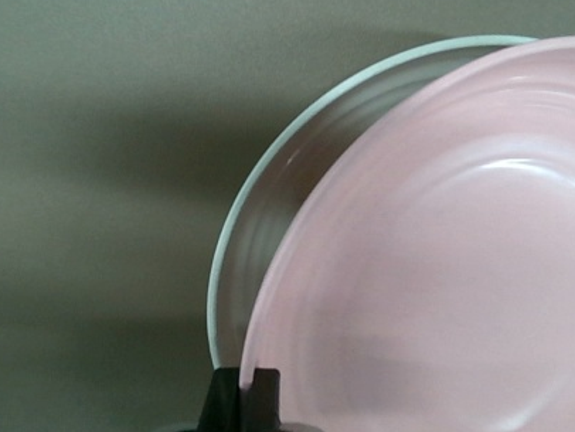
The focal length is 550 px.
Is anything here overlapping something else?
Yes, one dish overlaps another.
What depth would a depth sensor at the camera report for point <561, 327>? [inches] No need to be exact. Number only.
7
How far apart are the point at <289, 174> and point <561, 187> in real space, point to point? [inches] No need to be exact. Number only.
3
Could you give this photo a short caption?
Gripper at the rim of nested dishes
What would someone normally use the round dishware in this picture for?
Holding or serving food.
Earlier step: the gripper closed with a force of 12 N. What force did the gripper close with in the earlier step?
12 N
